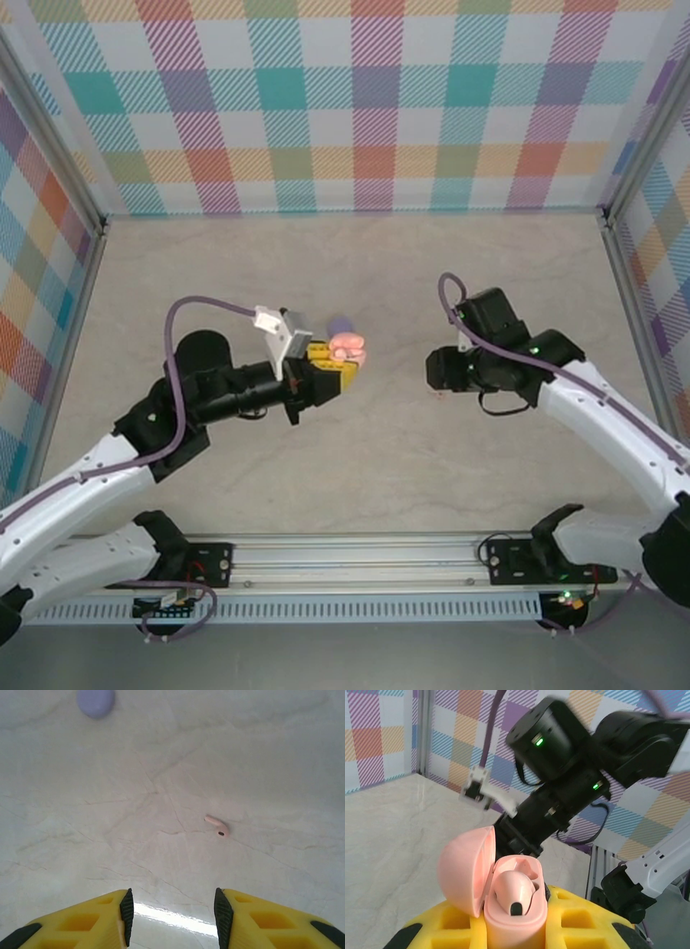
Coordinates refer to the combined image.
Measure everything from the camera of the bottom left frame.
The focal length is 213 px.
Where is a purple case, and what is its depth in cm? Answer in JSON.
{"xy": [95, 700], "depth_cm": 26.6}
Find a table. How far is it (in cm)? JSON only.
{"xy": [259, 754], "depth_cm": 22.8}
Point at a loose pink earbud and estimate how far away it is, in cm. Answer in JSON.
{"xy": [217, 825], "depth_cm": 23.7}
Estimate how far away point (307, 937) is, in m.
0.06
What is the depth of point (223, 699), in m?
0.24
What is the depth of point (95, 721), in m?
0.28
